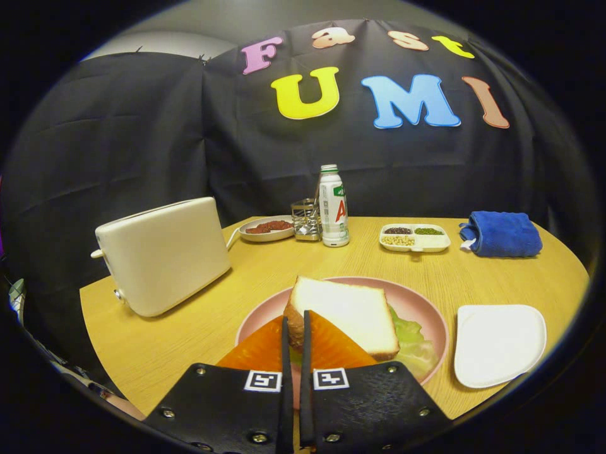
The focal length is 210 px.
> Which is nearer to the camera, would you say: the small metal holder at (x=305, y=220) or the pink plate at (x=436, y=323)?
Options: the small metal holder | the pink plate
the pink plate
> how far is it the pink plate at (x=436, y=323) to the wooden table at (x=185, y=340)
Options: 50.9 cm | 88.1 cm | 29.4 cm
29.4 cm
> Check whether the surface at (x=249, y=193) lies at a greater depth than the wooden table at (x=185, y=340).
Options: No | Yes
Yes
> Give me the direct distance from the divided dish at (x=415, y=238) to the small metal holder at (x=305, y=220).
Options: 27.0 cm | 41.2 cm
27.0 cm
